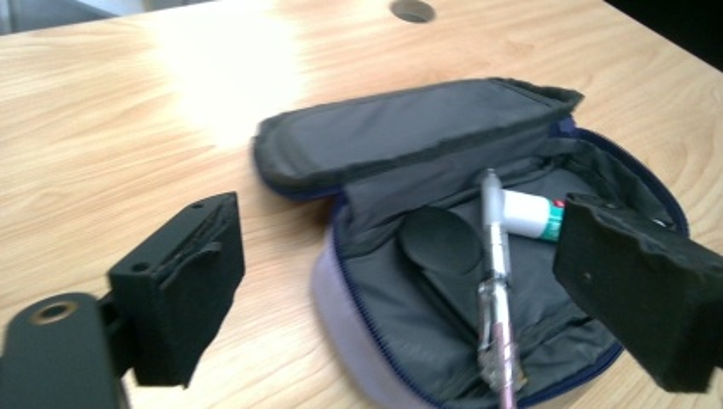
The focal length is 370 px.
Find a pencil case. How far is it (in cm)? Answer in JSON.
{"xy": [393, 152], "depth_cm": 20.9}
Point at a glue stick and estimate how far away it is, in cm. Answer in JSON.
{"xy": [532, 212], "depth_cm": 21.7}
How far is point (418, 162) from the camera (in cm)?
21.6
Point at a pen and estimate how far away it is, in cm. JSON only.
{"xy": [503, 377], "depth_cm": 15.6}
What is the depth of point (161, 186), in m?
0.23
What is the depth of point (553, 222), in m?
0.22
